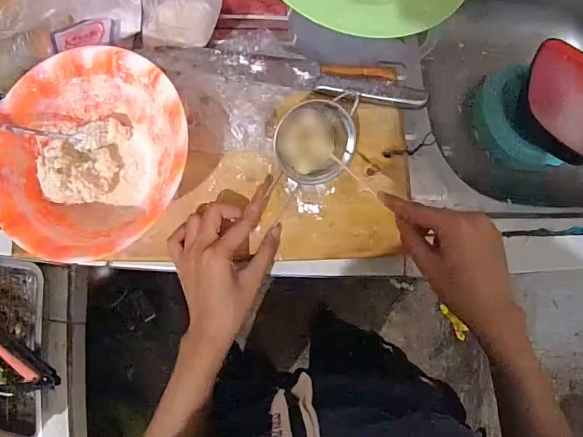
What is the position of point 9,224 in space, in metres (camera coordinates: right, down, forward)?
(-0.228, 0.010, 0.321)

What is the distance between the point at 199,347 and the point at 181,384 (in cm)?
3.8

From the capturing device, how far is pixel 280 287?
134.6 centimetres

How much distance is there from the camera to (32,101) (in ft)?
1.165

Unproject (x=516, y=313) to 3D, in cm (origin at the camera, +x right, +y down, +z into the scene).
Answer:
(17.9, 7.9, 32.9)

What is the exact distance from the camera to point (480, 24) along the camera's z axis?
25.24 inches

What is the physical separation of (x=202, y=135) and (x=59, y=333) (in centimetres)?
44.5

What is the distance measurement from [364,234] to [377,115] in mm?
118

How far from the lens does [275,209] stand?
42.2 cm

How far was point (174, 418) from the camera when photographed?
36.0 centimetres

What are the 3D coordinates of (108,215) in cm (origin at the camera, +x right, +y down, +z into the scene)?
(-16.6, -0.1, 39.4)

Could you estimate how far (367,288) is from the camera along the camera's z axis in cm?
133.1

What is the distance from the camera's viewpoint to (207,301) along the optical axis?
37.5cm

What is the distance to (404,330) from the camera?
1298 millimetres

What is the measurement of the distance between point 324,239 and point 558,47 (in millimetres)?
420

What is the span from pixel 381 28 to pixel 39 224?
32.7 centimetres

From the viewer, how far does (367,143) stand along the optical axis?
1.445 ft
